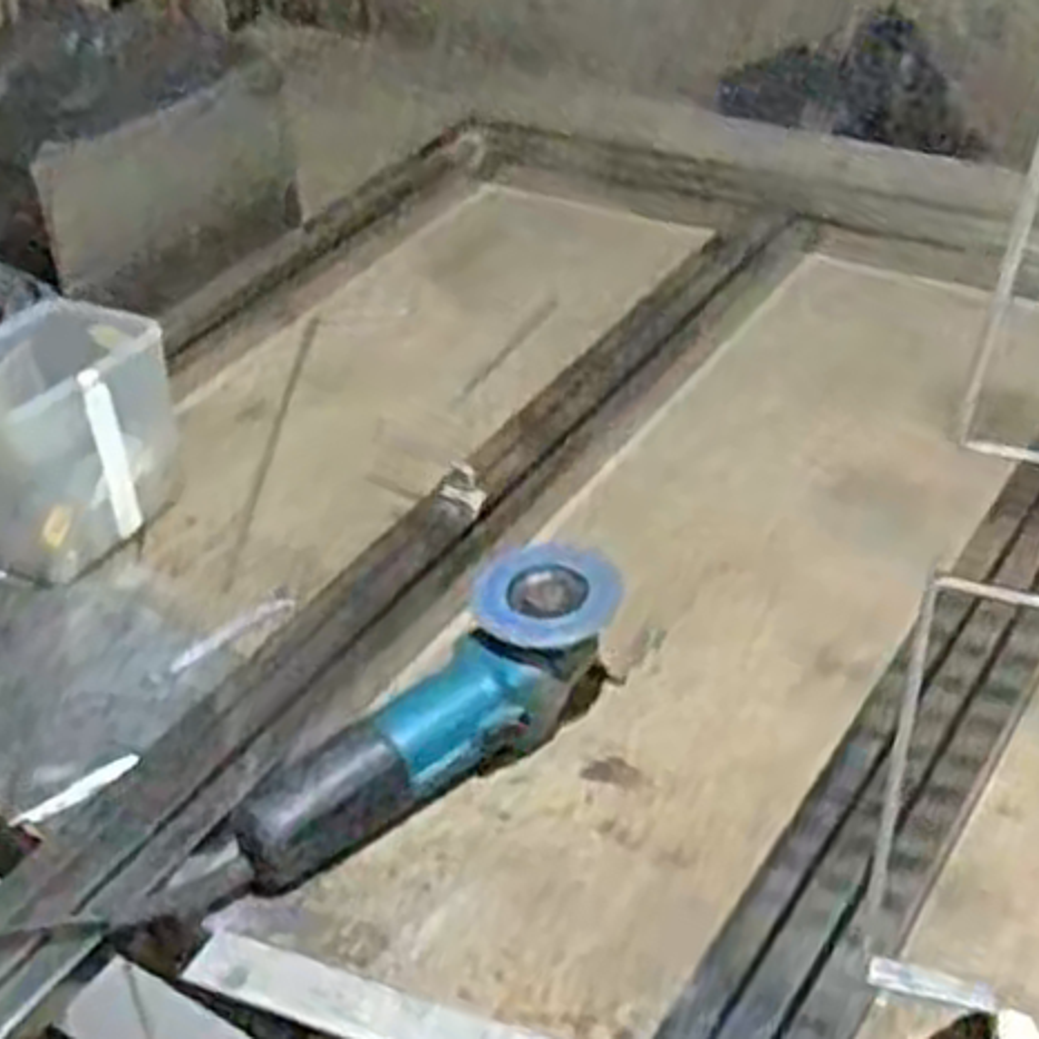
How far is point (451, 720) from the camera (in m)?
0.968
